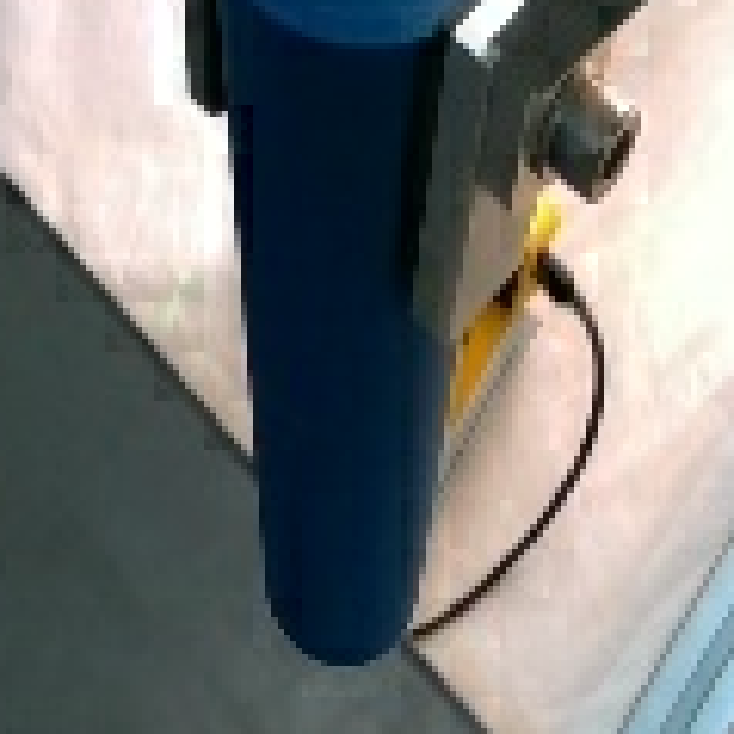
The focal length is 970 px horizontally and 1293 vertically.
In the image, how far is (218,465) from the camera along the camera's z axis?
51.8cm

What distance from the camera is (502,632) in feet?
1.812

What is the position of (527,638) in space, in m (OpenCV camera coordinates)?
(0.088, 0.113, 0.547)

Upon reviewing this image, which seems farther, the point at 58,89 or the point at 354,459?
the point at 58,89

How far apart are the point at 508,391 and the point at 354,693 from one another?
17.6 centimetres

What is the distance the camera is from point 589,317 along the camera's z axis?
0.505 meters

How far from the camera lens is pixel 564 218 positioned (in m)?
0.578

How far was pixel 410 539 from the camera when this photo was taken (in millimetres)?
192

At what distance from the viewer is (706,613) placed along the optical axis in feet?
1.603

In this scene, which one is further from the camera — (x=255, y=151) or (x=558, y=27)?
(x=255, y=151)

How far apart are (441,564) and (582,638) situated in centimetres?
8.5

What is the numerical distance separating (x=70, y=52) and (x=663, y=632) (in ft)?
1.637

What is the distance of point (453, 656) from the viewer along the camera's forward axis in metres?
0.559

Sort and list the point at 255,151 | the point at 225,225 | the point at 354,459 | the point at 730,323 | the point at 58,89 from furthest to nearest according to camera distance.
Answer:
the point at 58,89 → the point at 225,225 → the point at 730,323 → the point at 354,459 → the point at 255,151

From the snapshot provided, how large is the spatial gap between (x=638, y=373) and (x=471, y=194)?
0.453 meters

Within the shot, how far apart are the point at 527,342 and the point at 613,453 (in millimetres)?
68

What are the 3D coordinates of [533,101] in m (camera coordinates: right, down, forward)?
(0.018, -0.022, 0.108)

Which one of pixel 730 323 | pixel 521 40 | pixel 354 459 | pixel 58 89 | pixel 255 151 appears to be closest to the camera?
pixel 521 40

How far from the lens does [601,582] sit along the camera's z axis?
1.761 feet

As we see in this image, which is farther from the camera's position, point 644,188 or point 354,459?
point 644,188

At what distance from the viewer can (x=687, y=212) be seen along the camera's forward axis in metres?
0.549

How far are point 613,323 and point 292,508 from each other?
1.329 ft

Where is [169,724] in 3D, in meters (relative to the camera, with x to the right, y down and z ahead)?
(-0.092, 0.125, 0.445)
